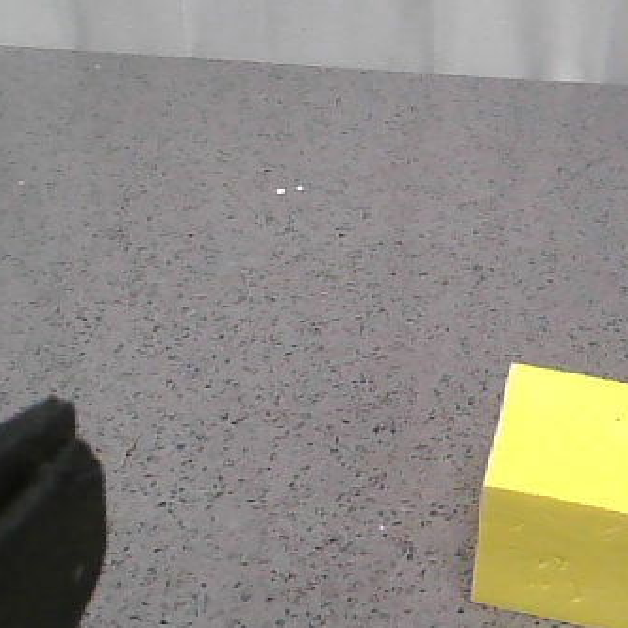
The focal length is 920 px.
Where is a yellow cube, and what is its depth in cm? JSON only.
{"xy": [576, 513], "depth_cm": 29.0}
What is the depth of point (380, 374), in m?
0.422
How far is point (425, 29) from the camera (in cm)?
68.1
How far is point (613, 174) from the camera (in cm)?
58.4
